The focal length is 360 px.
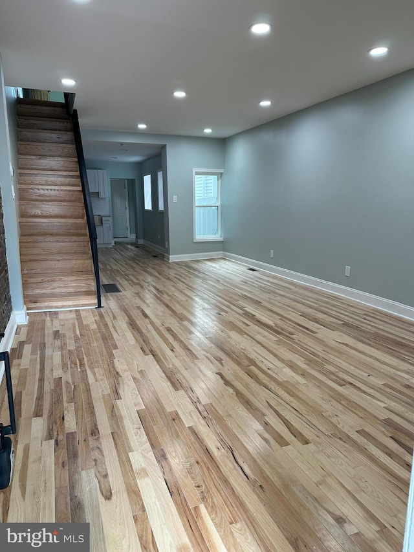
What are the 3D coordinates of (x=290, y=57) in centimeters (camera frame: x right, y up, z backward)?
(77, 201, -334)

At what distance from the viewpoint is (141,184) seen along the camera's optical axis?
10.7 m

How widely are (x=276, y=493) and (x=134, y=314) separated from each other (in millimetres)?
2789

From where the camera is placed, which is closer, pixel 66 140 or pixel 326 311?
pixel 326 311

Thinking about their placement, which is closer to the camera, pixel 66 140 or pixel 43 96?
pixel 66 140

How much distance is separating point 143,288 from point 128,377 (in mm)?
2819

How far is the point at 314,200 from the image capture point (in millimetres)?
5254

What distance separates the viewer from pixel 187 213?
303 inches

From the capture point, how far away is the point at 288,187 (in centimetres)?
580

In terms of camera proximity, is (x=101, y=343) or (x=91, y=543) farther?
(x=101, y=343)

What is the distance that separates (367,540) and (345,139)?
4395 mm

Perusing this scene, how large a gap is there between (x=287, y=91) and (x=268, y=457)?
4.14m

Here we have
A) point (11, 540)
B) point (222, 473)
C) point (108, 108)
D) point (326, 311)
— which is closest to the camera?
point (11, 540)

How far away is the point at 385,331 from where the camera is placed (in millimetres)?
3570

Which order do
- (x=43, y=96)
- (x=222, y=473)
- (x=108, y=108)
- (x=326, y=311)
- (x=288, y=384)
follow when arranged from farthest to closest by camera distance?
(x=43, y=96) → (x=108, y=108) → (x=326, y=311) → (x=288, y=384) → (x=222, y=473)

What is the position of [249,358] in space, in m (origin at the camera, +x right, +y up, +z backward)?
(0.35, -0.68, -2.96)

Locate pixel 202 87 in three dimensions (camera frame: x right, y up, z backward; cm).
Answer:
(-6, 219, -420)

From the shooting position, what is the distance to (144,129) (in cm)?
664

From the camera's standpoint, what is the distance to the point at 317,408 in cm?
225

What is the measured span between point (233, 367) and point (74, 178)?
4256 millimetres

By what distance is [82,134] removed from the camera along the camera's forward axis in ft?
22.1

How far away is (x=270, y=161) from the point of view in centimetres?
620

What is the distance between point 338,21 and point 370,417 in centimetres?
276
